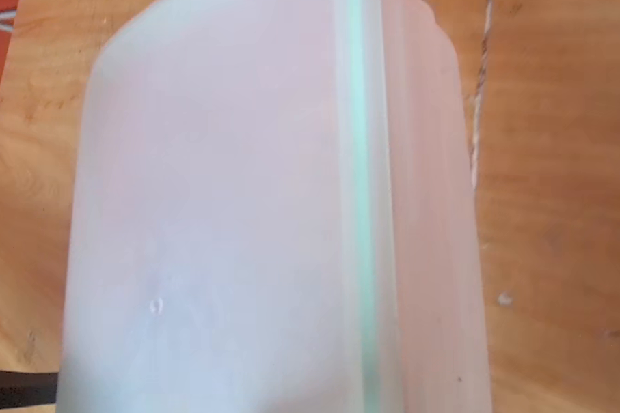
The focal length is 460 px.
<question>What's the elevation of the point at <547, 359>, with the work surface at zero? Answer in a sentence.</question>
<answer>Measured up from the work surface, the point at <547, 359> is at 0.000 m.</answer>
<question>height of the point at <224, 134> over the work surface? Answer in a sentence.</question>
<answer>Measured up from the work surface, the point at <224, 134> is at 0.065 m.</answer>
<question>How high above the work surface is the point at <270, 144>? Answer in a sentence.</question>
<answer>Relative to the work surface, the height of the point at <270, 144> is 0.061 m.</answer>
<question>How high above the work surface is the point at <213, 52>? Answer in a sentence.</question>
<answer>The point at <213, 52> is 0.065 m above the work surface.</answer>
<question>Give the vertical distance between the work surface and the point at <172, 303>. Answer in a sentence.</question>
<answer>Measured up from the work surface, the point at <172, 303> is at 0.066 m.</answer>
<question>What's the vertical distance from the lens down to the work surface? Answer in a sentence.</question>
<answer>The camera is 0.148 m above the work surface.</answer>
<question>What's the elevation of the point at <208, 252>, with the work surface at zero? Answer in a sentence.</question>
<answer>Relative to the work surface, the height of the point at <208, 252> is 0.065 m.</answer>
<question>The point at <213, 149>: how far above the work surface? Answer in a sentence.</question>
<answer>Relative to the work surface, the height of the point at <213, 149> is 0.066 m.</answer>
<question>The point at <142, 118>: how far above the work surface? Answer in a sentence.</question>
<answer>Measured up from the work surface, the point at <142, 118> is at 0.069 m.</answer>
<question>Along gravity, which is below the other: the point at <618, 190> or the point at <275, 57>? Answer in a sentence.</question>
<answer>The one that's lower is the point at <618, 190>.</answer>
